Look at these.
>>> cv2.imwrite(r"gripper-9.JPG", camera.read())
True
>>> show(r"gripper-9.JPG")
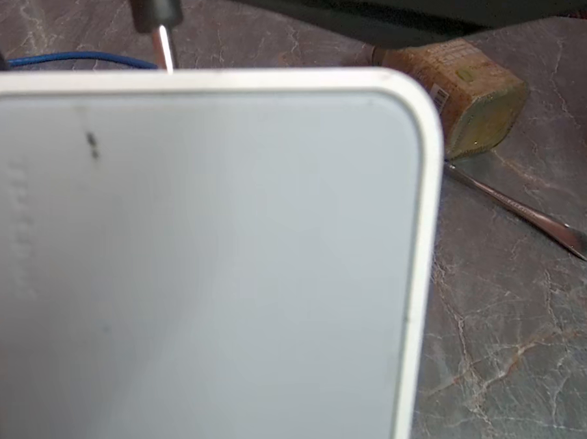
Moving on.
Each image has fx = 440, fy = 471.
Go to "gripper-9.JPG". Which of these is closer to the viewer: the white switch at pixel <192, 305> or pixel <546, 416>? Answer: the white switch at pixel <192, 305>
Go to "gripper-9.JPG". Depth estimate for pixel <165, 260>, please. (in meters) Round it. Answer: 0.06 meters
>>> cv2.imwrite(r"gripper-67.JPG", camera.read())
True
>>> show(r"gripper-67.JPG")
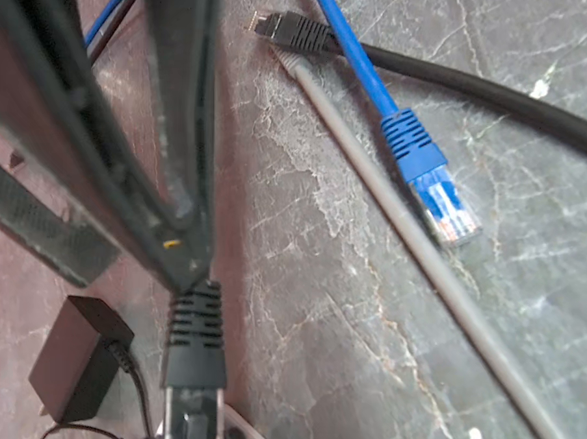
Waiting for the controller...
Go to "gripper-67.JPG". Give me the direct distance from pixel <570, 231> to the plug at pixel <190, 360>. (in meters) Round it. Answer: 0.11 meters
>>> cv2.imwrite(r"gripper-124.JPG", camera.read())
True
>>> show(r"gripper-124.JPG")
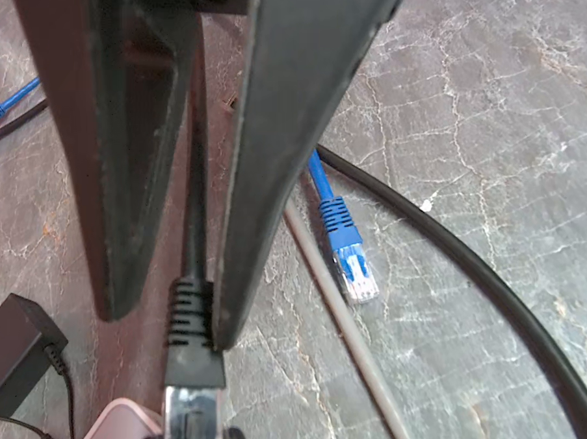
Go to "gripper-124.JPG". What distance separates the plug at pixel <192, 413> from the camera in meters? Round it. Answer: 0.08 meters
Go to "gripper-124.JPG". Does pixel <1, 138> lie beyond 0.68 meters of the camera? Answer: no
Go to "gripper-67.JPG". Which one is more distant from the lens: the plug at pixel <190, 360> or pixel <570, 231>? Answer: pixel <570, 231>
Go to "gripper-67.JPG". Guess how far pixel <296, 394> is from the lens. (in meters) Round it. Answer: 0.16 meters
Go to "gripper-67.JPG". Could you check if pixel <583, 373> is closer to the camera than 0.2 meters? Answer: yes
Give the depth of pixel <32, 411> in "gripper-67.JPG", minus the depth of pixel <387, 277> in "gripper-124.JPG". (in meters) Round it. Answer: 0.05 meters
